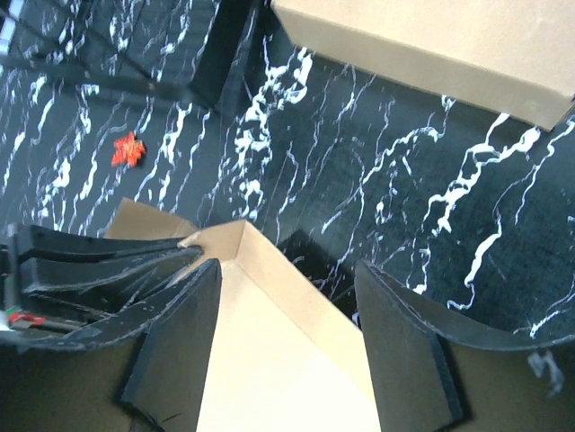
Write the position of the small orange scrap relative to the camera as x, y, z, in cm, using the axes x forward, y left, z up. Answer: 44.1, 20.2, 8.9
